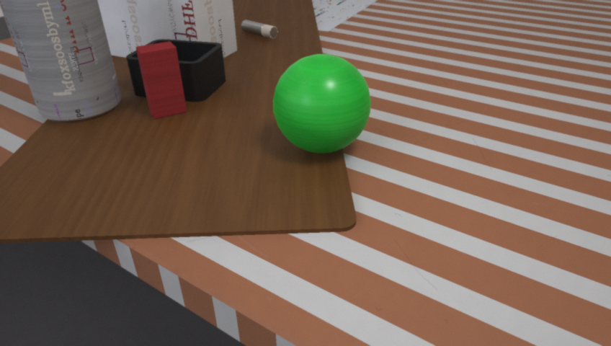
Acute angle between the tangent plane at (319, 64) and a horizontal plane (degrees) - 17 deg
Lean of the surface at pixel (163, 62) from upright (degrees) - 0 deg
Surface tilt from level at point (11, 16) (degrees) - 90 deg
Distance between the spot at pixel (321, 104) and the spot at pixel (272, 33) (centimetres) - 30.3 centimeters
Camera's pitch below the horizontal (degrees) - 33 deg
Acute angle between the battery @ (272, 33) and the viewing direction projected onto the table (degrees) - 49 deg
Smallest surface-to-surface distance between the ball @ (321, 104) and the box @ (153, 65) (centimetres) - 9.3 centimeters
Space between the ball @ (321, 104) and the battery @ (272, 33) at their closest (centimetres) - 23.6 centimeters
